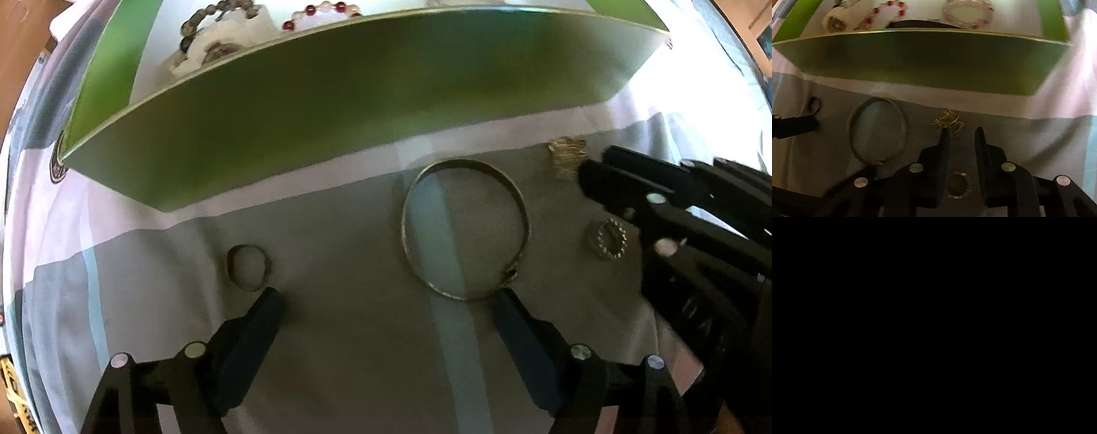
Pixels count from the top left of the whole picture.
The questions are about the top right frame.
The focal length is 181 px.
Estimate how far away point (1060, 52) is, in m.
0.09
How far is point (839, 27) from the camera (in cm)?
17.1
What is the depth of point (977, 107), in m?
0.14
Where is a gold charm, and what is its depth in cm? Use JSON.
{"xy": [948, 121], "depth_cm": 14.1}
